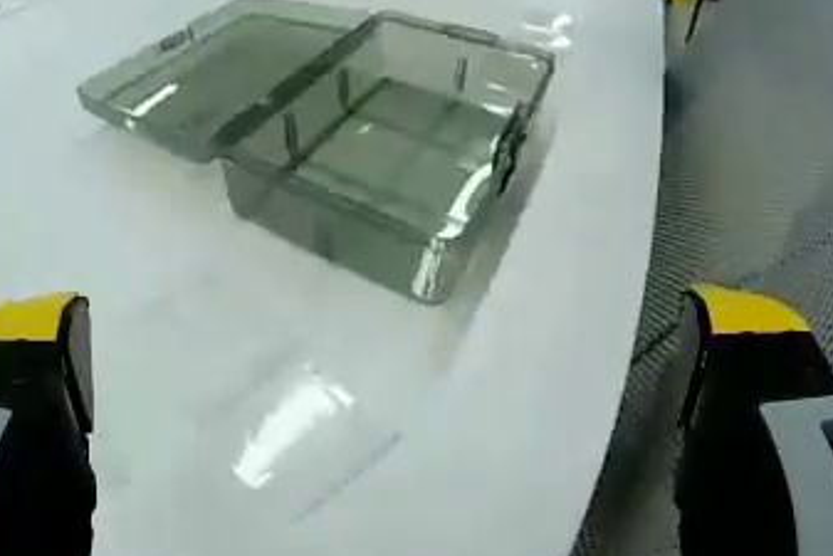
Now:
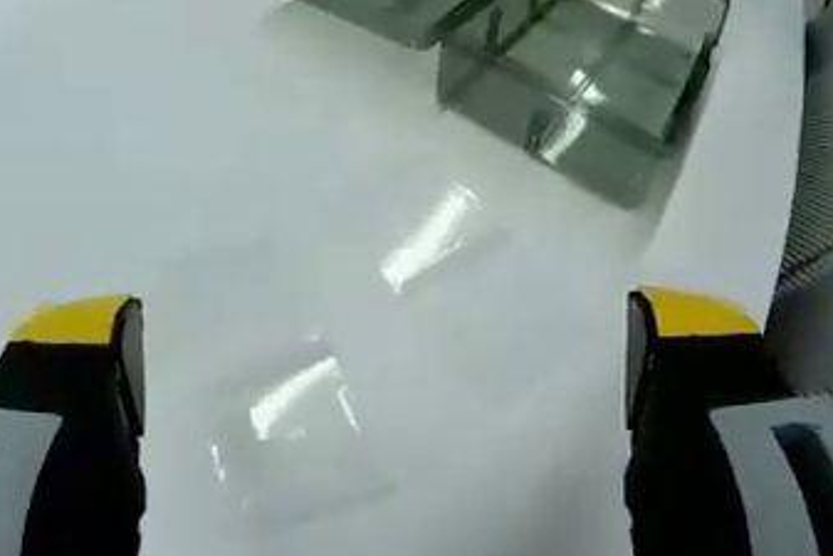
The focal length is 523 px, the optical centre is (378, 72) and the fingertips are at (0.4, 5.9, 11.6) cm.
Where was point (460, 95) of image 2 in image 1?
[261, 205]
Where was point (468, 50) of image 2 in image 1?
[261, 161]
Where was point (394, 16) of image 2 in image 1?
[184, 132]
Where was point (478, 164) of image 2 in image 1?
[277, 273]
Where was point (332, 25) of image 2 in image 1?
[137, 145]
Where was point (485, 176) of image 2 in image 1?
[285, 285]
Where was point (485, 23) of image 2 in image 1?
[279, 130]
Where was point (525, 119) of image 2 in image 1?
[310, 230]
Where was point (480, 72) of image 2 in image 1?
[272, 183]
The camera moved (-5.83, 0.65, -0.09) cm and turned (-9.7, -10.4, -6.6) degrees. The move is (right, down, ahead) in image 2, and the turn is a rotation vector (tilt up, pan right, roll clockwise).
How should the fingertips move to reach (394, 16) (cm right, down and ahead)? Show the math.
Match in image 1: (184, 132)
Lens distortion: too large to triangulate
Estimated depth ≈ 26.2 cm
Right of the camera = (x − centre x) × depth ÷ focal length = (394 − 378) × 26.2 ÷ 523 = 0.8 cm
Down from the camera = (y − centre y) × depth ÷ focal length = (16 − 72) × 26.2 ÷ 523 = -2.8 cm
From the fingertips = (right, down, depth) − fingertips = (0.8, -2.8, 26.2) − (0.4, 5.9, 11.6) = (0.4, -8.7, 14.6) cm
Between the fingers? no
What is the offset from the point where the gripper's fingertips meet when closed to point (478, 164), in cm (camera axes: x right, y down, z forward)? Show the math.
Match in image 1: (277, 273)
Lens distortion: too large to triangulate
Estimated depth ≈ 22.9 cm
Right of the camera = (x − centre x) × depth ÷ focal length = (478 − 378) × 22.9 ÷ 523 = 4.4 cm
Down from the camera = (y − centre y) × depth ÷ focal length = (164 − 72) × 22.9 ÷ 523 = 4.0 cm
From the fingertips = (right, down, depth) − fingertips = (4.4, 4.0, 22.9) − (0.4, 5.9, 11.6) = (4.0, -1.9, 11.3) cm
Between the fingers? no
